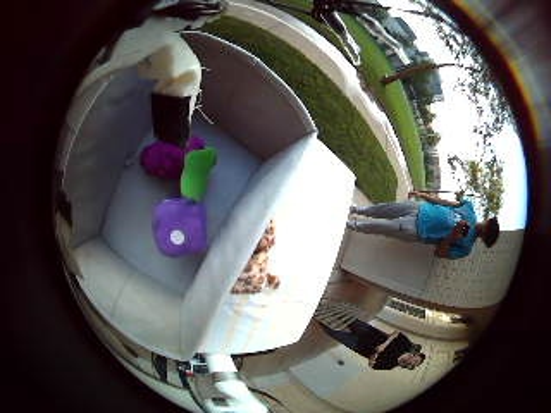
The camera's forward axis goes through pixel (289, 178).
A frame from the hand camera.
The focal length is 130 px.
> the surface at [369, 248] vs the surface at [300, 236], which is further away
the surface at [369, 248]
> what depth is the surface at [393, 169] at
~2.82 m
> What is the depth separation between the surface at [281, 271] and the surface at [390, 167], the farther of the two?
~2.37 m
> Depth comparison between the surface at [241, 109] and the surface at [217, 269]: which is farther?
the surface at [241, 109]
